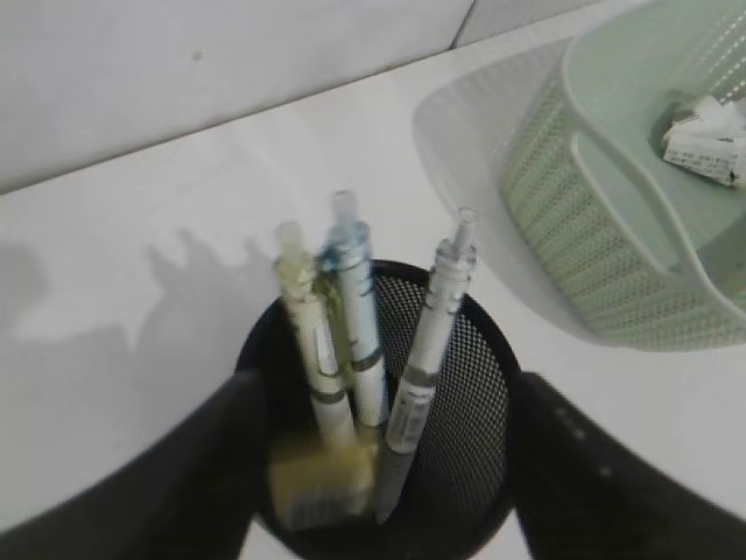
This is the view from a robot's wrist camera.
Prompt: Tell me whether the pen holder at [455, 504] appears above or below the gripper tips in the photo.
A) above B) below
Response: B

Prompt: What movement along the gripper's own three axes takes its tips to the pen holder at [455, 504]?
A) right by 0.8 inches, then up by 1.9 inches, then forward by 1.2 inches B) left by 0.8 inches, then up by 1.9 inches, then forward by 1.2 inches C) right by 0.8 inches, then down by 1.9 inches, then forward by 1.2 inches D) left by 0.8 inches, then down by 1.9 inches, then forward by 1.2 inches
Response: C

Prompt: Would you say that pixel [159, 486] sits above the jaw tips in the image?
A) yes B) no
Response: B

